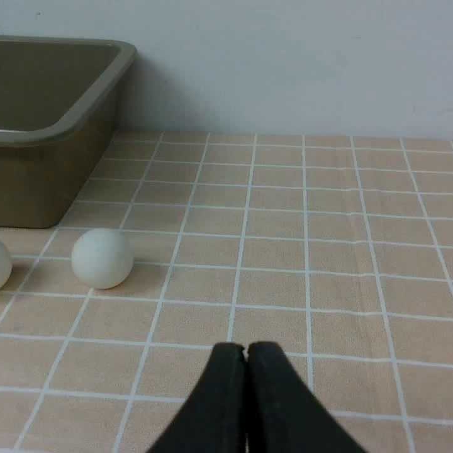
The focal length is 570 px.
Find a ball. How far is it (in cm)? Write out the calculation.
Position in the image: (102, 257)
Edge pixels: (71, 259), (133, 259)
Size in the image = 133 − 71 = 62 px
Physical size ≈ 4.0 cm
Depth = focal length × physical size ÷ size in the image = 570 × 4.0 ÷ 62 = 36.8 cm
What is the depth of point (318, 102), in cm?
57.6
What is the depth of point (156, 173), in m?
0.52
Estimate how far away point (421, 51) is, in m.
0.54
